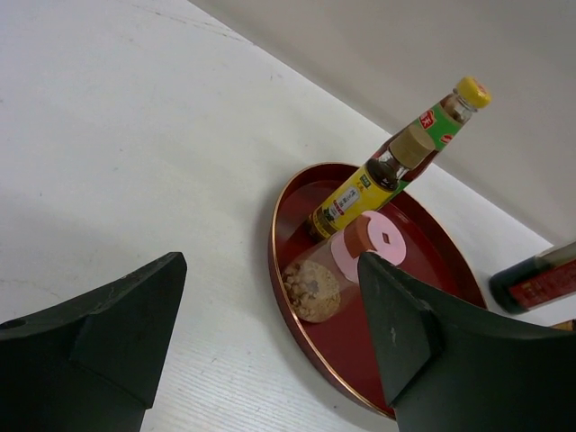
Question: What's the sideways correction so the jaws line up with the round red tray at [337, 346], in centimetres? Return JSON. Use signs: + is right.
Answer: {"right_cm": 5.5}

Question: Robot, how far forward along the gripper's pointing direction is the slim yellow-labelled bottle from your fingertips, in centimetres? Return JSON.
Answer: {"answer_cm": 13.9}

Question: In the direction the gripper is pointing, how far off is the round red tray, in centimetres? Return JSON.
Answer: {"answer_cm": 3.3}

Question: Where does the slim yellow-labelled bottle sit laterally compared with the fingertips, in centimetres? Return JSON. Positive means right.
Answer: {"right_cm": 8.5}

